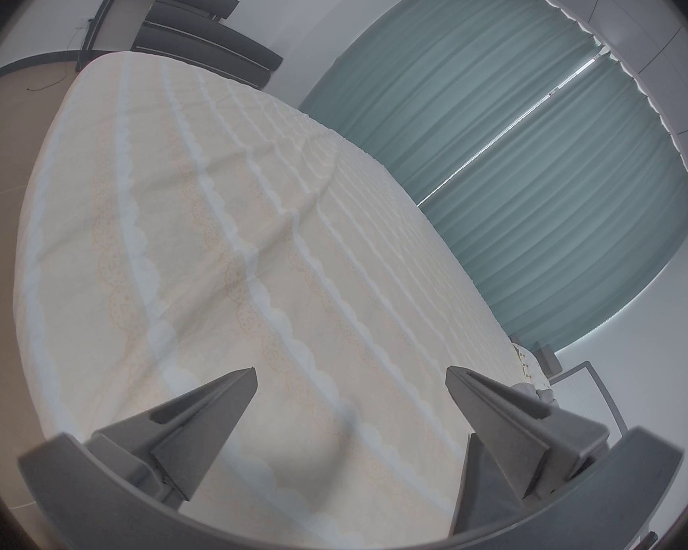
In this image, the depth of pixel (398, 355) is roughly 0.224 m.
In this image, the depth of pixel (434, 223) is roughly 1.490 m.
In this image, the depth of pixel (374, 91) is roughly 1.393 m.
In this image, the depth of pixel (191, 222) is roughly 0.134 m.
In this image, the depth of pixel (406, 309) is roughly 0.301 m.
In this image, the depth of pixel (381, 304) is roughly 0.260 m.
